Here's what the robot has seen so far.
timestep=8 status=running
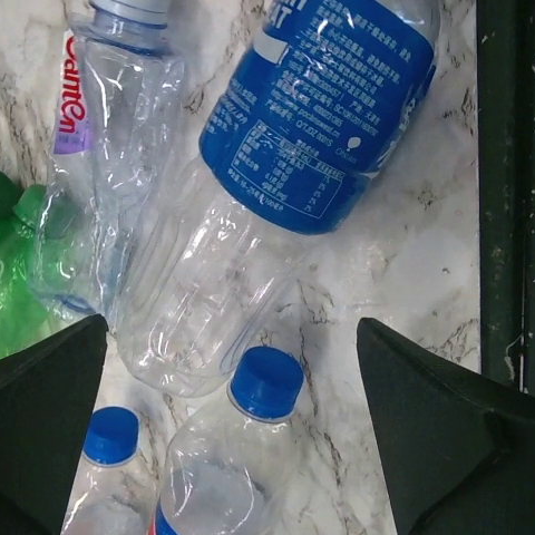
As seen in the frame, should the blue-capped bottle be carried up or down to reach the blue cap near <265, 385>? down
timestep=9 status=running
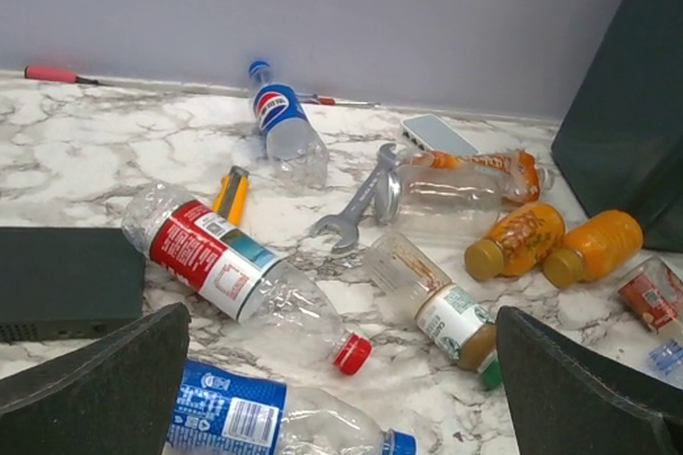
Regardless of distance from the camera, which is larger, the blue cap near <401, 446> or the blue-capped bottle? blue-capped bottle
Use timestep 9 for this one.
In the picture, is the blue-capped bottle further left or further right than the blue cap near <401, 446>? left
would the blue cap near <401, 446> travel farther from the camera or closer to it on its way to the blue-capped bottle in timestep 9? farther
